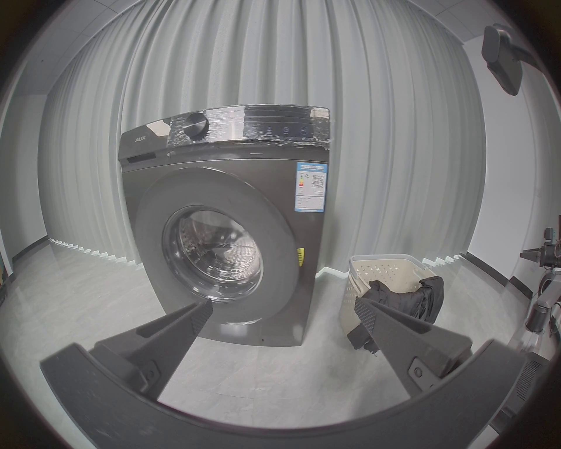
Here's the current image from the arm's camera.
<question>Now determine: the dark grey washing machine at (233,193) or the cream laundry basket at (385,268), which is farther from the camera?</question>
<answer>the cream laundry basket</answer>
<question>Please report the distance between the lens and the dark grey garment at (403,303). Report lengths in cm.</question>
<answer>39.8 cm</answer>
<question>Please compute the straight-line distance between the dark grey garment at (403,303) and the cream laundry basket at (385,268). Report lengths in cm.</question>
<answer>29.3 cm</answer>
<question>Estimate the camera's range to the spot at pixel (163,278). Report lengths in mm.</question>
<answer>403 mm</answer>
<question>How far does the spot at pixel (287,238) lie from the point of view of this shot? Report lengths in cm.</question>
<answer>32.3 cm</answer>
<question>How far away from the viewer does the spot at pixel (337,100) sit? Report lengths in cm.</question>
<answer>70.3 cm</answer>
